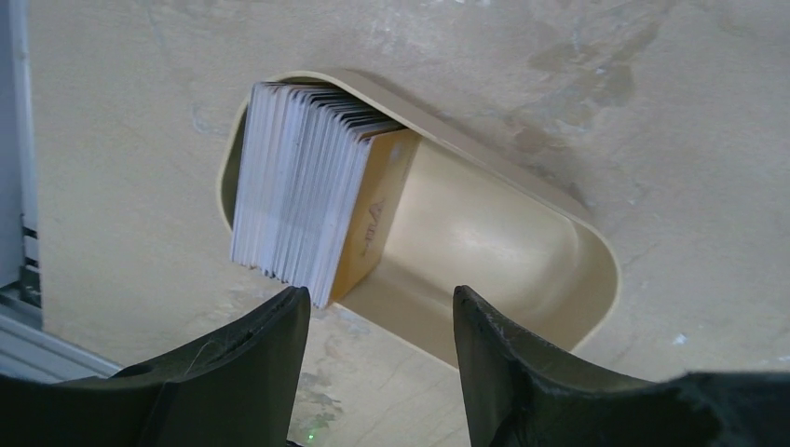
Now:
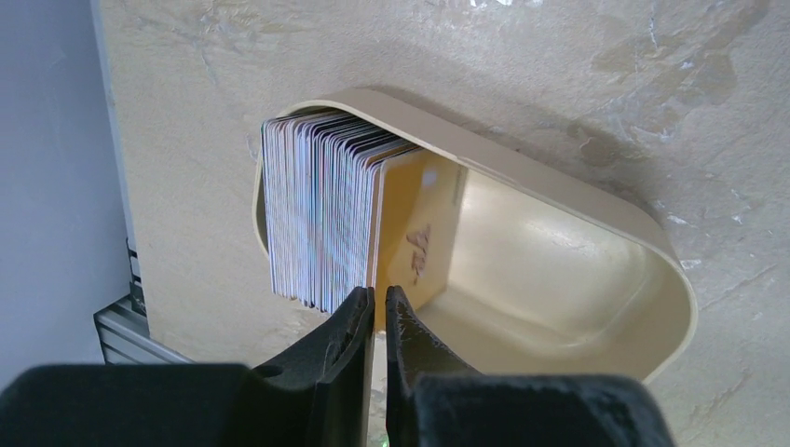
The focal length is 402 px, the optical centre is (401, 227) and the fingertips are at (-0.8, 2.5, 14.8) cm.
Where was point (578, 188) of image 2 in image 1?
[513, 168]
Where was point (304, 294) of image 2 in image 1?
[266, 264]
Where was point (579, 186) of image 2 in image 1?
[517, 169]
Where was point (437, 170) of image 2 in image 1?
[400, 149]
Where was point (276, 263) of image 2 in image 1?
[240, 230]
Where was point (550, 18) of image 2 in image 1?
[495, 18]
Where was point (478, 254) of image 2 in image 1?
[416, 228]
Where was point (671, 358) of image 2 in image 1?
[598, 326]
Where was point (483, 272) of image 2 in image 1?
[420, 245]
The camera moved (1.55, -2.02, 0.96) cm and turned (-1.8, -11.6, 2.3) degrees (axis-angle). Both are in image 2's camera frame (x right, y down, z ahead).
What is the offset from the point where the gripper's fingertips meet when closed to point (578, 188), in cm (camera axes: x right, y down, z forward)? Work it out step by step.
Same point in image 1: (513, 168)
Lens distortion: small
Corrected for the turn = (513, 168) rotated by (1.8, 11.6, -2.3) degrees = (605, 143)
Disparity in y = 143 − 188 = -45 px
Pixels from centre = 143 − 227 = -84 px
Depth = (focal length × move down − pixels from centre × move ahead) ÷ disparity = (402 × (-2.02) − (-84) × 0.96) ÷ (-45) = (-812.04 − (-80.64)) ÷ (-45) = -731.4 ÷ (-45) = 16.3 cm
Right of the camera = (x − centre x) × depth ÷ focal length = (578 − 401) × 16.3 ÷ 402 = 7.2 cm
Down from the camera = (y − centre y) × depth ÷ focal length = (188 − 227) × 16.3 ÷ 402 = -1.6 cm
Offset = (right, down, depth) − fingertips = (7.2, -1.6, 16.3) − (-0.8, 2.5, 14.8) = (8.0, -4.1, 1.5) cm
Between the fingers? no
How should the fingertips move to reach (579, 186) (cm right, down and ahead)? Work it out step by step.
Same point in image 1: (517, 169)
Lens distortion: small
Corrected for the turn = (517, 169) rotated by (1.8, 11.6, -2.3) degrees = (610, 144)
Disparity in y = 144 − 186 = -42 px
Pixels from centre = 144 − 227 = -83 px
Depth = (focal length × move down − pixels from centre × move ahead) ÷ disparity = (402 × (-2.02) − (-83) × 0.96) ÷ (-42) = (-812.04 − (-79.68)) ÷ (-42) = -732.36 ÷ (-42) = 17.4 cm
Right of the camera = (x − centre x) × depth ÷ focal length = (579 − 401) × 17.4 ÷ 402 = 7.7 cm
Down from the camera = (y − centre y) × depth ÷ focal length = (186 − 227) × 17.4 ÷ 402 = -1.8 cm
Offset = (right, down, depth) − fingertips = (7.7, -1.8, 17.4) − (-0.8, 2.5, 14.8) = (8.5, -4.3, 2.6) cm
Between the fingers? no
